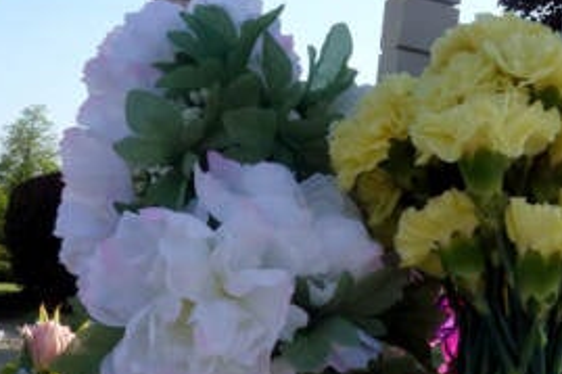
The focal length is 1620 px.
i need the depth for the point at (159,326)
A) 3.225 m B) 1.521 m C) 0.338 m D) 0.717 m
D)

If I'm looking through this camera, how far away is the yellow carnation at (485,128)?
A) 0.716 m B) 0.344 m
A)

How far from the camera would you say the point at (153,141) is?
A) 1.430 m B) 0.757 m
B)

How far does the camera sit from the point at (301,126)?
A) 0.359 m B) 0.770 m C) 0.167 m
B)

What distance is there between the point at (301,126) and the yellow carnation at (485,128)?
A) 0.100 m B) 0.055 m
A)

